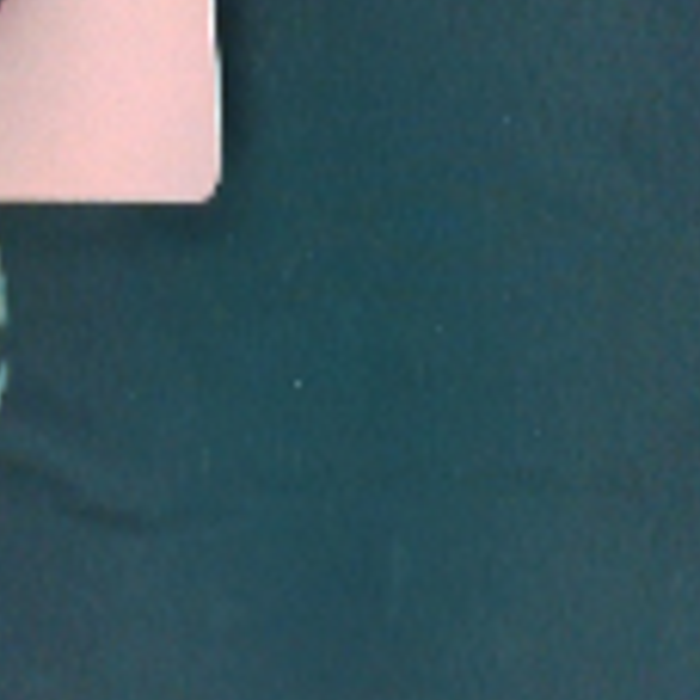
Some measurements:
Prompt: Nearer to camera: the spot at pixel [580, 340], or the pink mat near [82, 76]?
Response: The pink mat near [82, 76].

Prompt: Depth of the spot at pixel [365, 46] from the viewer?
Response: It's 296 millimeters away.

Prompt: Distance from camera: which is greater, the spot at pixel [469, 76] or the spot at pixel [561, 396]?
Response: the spot at pixel [561, 396]

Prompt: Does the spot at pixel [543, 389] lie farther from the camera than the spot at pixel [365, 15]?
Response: yes

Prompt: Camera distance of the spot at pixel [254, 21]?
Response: About 291 millimeters from the camera.

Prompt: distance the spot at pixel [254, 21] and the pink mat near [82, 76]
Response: 69 millimeters

